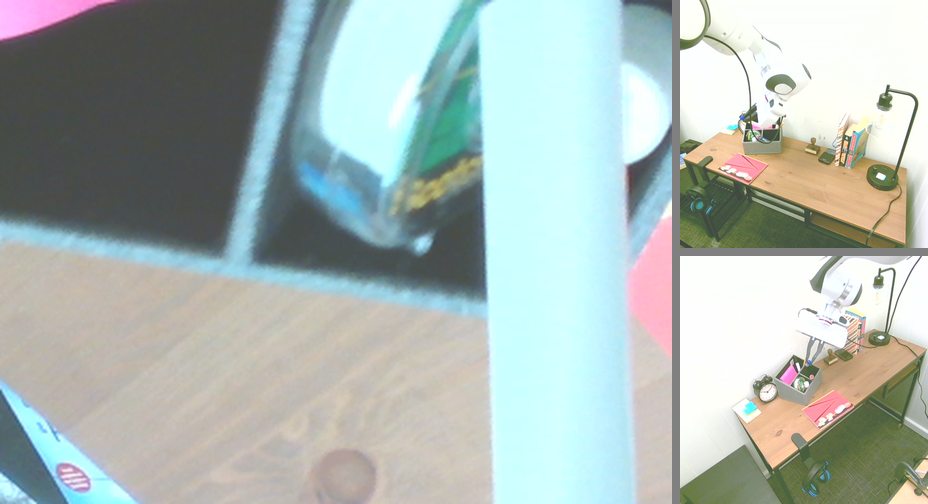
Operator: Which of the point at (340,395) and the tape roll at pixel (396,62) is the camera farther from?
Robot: the point at (340,395)
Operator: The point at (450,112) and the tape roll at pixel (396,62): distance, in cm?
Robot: 1.9 centimeters
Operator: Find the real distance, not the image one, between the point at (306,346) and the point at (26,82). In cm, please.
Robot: 14.3 centimeters
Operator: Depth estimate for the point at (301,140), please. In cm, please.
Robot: 22.1 centimeters
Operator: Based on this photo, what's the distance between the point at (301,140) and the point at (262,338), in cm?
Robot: 17.2 centimeters
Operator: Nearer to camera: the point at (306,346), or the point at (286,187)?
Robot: the point at (286,187)
